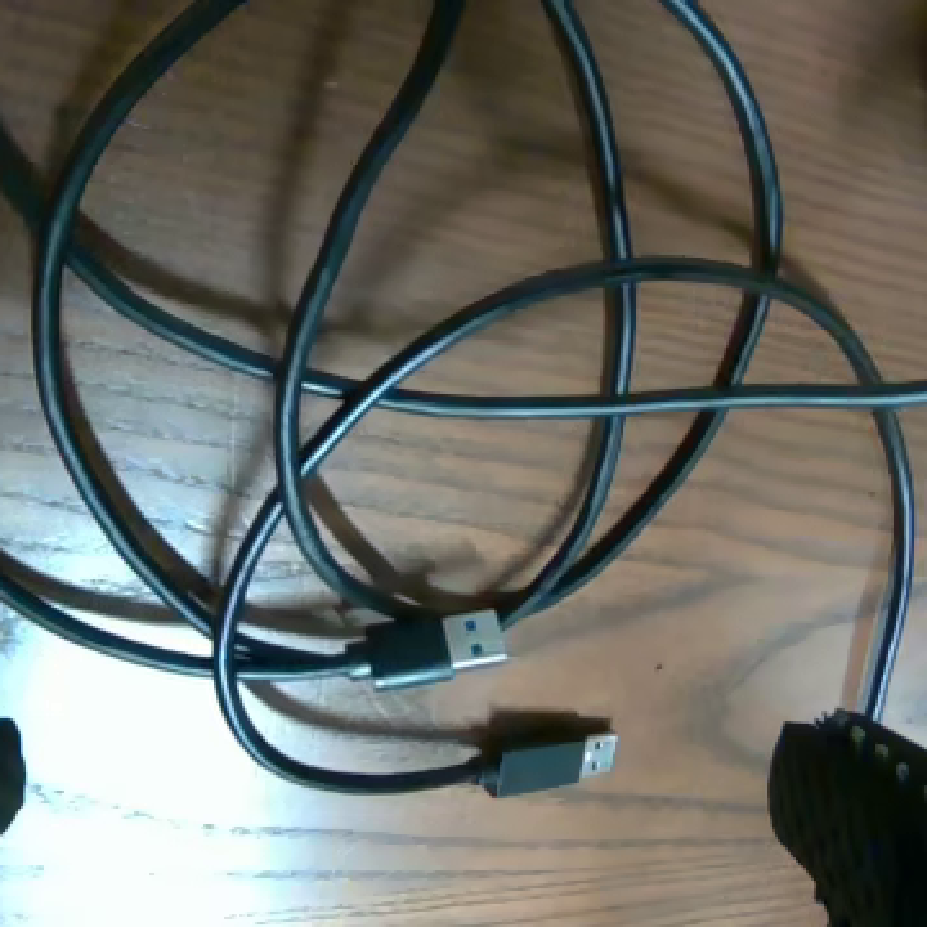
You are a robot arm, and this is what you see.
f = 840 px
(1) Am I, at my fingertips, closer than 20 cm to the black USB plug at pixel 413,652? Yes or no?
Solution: yes
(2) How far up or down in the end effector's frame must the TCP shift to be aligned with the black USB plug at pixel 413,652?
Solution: 4.6 cm down
